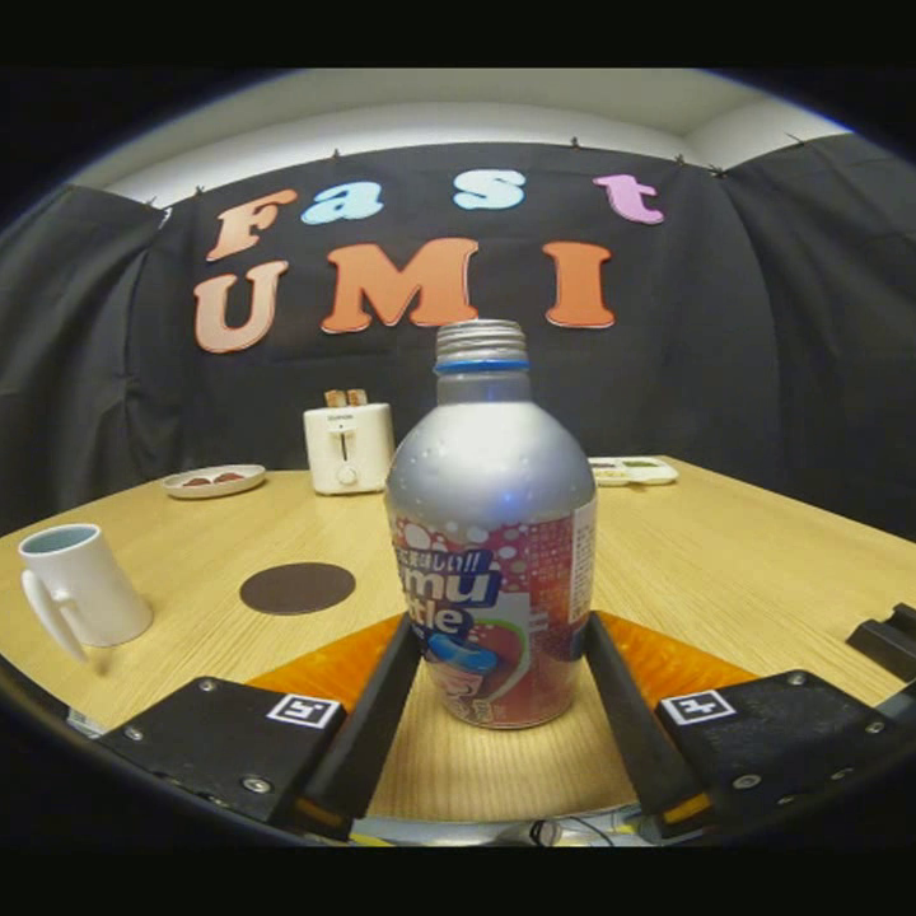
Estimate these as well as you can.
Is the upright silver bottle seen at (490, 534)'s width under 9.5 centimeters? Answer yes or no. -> Yes.
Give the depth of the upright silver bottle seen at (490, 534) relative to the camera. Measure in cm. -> Its depth is about 10.6 centimeters.
